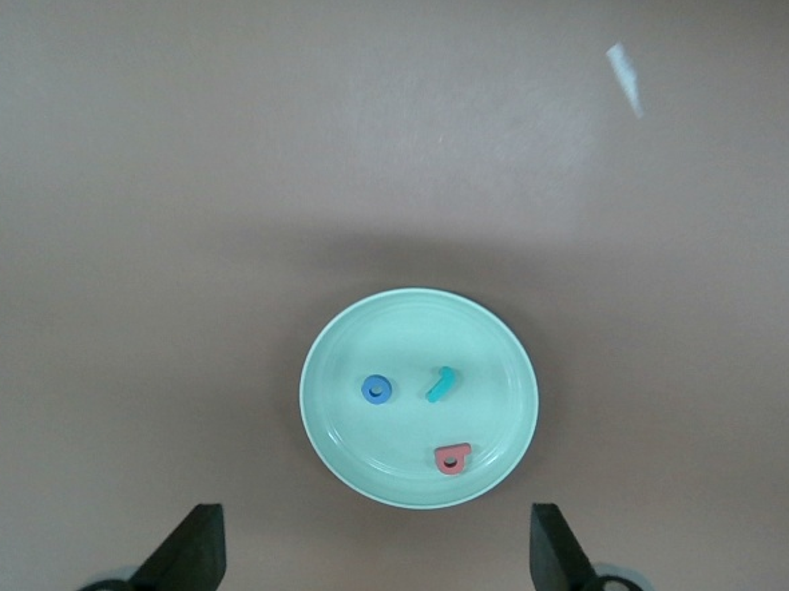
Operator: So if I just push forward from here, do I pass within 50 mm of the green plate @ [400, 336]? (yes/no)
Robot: Yes
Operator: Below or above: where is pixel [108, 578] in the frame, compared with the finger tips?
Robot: Below.
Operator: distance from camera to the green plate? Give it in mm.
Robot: Approximately 438 mm.
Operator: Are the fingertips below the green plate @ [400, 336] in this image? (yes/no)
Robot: Yes.
